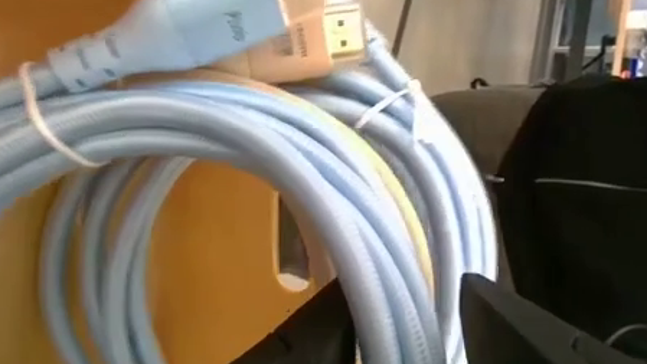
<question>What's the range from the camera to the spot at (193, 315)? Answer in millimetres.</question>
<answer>177 millimetres</answer>
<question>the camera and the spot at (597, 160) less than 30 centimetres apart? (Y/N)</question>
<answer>N</answer>
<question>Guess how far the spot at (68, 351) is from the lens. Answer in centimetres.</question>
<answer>14 centimetres</answer>
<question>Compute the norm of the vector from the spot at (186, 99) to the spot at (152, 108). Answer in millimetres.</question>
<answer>7 millimetres</answer>
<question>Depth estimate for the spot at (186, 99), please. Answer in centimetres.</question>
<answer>9 centimetres</answer>
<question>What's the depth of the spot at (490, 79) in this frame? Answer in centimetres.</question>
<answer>398 centimetres</answer>
